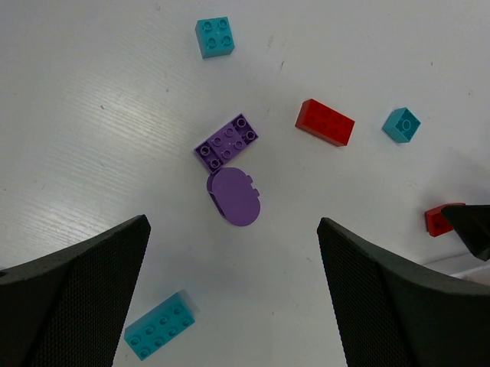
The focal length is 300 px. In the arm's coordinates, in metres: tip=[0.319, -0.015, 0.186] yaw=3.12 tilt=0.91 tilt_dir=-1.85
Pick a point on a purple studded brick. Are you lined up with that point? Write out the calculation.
Purple studded brick: pixel (226, 142)
Spot straight below the gripper: (188, 199)
Gap right in the picture ≈ 0.036 m
Gap up in the picture ≈ 0.059 m
Picture right, in the arm's axes = (cos(yaw), sin(yaw)) = (cos(3.12), sin(3.12)) = (-1.000, 0.022)
Picture up, in the arm's axes = (-sin(yaw), cos(yaw)) = (-0.022, -1.000)
Move = gap right × picture right + gap up × picture up = 0.036 × (-1.000, 0.022) + 0.059 × (-0.022, -1.000) = (-0.037, -0.058) m
Goal = tip + move = (0.319, -0.015) + (-0.037, -0.058) = (0.282, -0.073) m
Length of the move = √((-0.037)² + (-0.058)²) = 0.069 m
Lined up (within 0.02 m)? 0.069 ≥ 0.02, so no
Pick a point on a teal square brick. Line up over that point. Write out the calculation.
Teal square brick: pixel (215, 37)
Spot straight below the gripper: (188, 199)
Gap right in the picture ≈ 0.022 m
Gap up in the picture ≈ 0.163 m
Picture right, in the arm's axes = (cos(yaw), sin(yaw)) = (cos(3.12), sin(3.12)) = (-1.000, 0.022)
Picture up, in the arm's axes = (-sin(yaw), cos(yaw)) = (-0.022, -1.000)
Move = gap right × picture right + gap up × picture up = 0.022 × (-1.000, 0.022) + 0.163 × (-0.022, -1.000) = (-0.026, -0.163) m
Goal = tip + move = (0.319, -0.015) + (-0.026, -0.163) = (0.293, -0.178) m
Length of the move = √((-0.026)² + (-0.163)²) = 0.165 m
Lined up before the move (within 0.02 m)? 0.165 ≥ 0.02, so no
